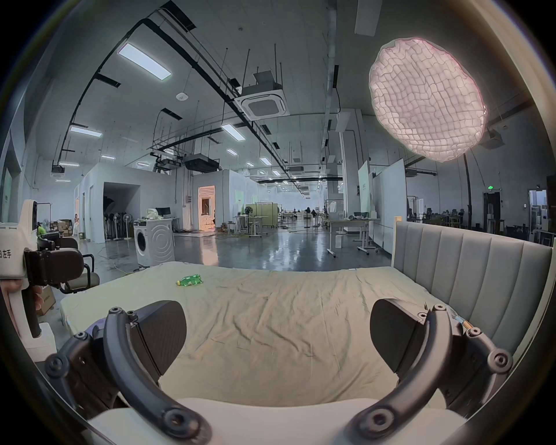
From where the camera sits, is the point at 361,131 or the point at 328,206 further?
the point at 328,206

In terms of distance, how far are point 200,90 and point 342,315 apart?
6635 mm

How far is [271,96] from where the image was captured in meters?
2.711

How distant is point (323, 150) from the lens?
23.785 feet

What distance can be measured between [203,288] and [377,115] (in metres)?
1.715

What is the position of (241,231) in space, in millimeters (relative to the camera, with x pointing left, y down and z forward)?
(1540, 356, 6790)

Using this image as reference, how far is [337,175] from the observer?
23.945ft

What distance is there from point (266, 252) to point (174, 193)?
633.0 cm

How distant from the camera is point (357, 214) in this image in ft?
11.487

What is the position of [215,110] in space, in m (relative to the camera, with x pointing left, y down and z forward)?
(2.494, -4.401, 5.208)

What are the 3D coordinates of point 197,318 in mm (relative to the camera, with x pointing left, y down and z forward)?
(342, 408, 569)

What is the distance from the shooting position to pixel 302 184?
7.638 m

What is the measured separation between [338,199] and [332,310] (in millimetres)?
7147

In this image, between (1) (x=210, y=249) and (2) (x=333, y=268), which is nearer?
(2) (x=333, y=268)

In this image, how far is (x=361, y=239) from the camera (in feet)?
14.974

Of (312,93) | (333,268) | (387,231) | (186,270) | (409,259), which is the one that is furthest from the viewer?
(312,93)

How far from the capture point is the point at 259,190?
319.12 inches

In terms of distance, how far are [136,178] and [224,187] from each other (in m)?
4.243

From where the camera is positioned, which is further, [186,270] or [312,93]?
[312,93]

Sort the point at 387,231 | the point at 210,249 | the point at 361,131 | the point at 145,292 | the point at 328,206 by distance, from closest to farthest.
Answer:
the point at 145,292, the point at 387,231, the point at 210,249, the point at 361,131, the point at 328,206

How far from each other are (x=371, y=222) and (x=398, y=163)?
2041 millimetres

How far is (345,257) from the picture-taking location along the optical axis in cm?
309.3

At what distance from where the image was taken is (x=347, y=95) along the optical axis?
4460mm
